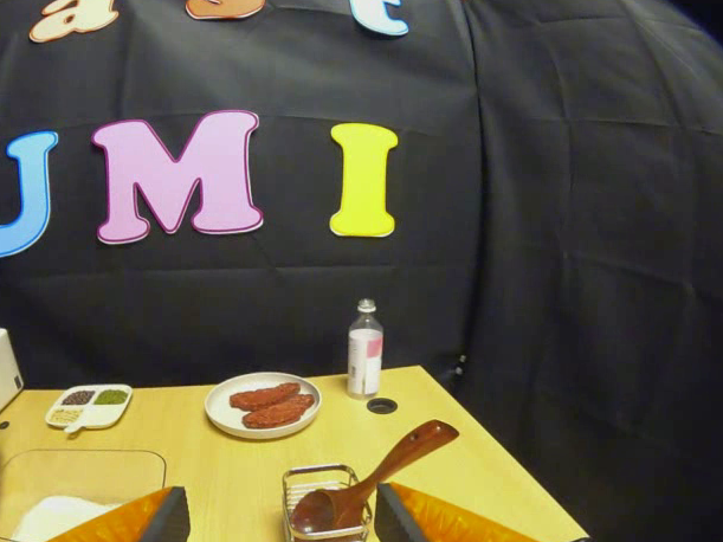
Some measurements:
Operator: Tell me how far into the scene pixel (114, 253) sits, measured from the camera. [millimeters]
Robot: 664mm
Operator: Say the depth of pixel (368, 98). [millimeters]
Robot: 876mm
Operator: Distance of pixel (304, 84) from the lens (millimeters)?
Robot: 801mm
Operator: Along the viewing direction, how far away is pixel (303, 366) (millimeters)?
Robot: 858mm
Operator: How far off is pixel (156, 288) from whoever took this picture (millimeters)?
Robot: 707mm
